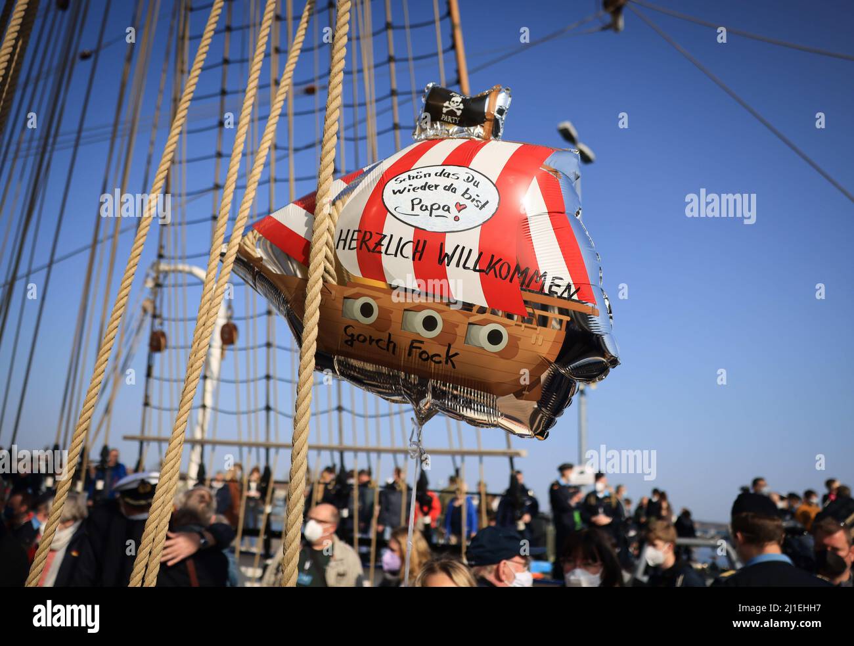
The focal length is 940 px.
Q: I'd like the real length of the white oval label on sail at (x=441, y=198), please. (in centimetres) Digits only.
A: 22.1
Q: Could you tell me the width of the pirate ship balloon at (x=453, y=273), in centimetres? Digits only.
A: 67.8
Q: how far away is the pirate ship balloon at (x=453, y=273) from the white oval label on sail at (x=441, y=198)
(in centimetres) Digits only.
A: 15.1
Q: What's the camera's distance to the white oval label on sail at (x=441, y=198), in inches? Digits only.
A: 70.0
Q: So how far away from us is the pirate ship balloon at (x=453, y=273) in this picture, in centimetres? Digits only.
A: 173.8
